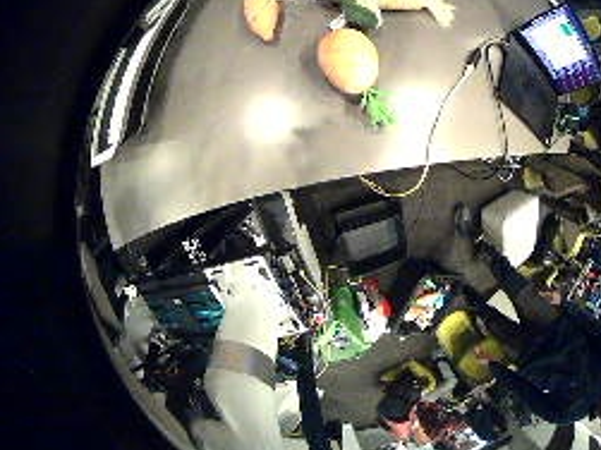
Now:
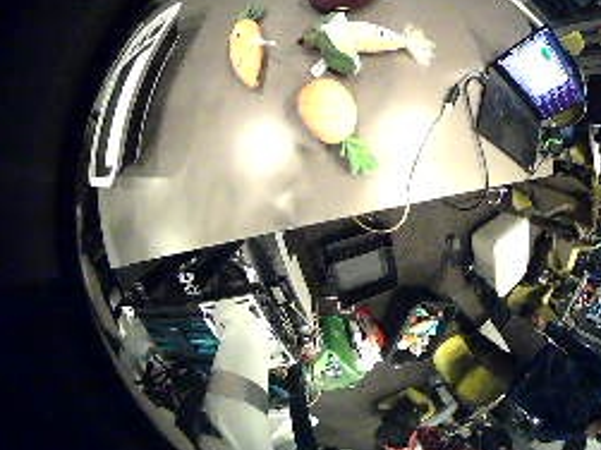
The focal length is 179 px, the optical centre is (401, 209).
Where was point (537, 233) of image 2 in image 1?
[546, 213]
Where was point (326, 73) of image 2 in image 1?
[346, 27]
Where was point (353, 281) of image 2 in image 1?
[362, 251]
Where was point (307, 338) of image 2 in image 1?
[316, 308]
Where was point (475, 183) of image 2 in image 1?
[494, 147]
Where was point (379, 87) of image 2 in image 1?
[399, 45]
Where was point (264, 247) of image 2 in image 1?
[274, 213]
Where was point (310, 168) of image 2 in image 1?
[326, 123]
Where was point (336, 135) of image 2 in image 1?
[358, 83]
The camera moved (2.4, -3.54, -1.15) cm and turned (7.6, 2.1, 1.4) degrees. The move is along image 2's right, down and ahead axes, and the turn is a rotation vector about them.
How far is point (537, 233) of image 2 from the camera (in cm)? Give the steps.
Same point in image 1: (546, 213)
Lens distortion: too large to triangulate
Estimated depth ~ 204.1 cm
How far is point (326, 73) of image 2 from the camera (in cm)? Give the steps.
Same point in image 1: (346, 27)
Lens distortion: too large to triangulate
Estimated depth ~ 27.4 cm
